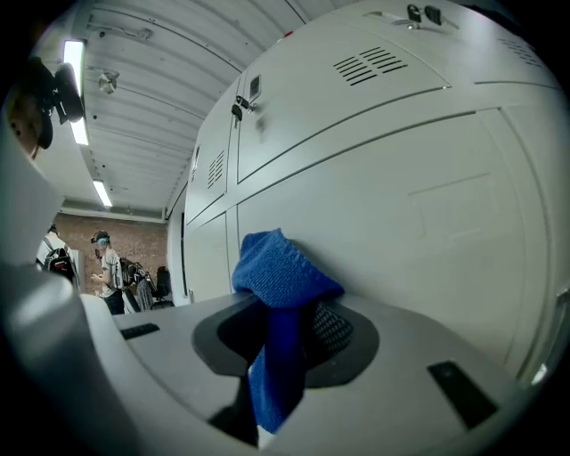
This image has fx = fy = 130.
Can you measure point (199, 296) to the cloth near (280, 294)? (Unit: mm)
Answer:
Somewhere around 289 millimetres.
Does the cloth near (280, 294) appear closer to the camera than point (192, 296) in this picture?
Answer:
Yes
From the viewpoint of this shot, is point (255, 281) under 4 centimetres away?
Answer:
No
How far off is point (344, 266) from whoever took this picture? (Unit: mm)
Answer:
About 89 millimetres.
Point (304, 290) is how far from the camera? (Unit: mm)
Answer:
81 millimetres.
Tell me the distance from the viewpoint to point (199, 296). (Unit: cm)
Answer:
It's about 25.5 centimetres away.
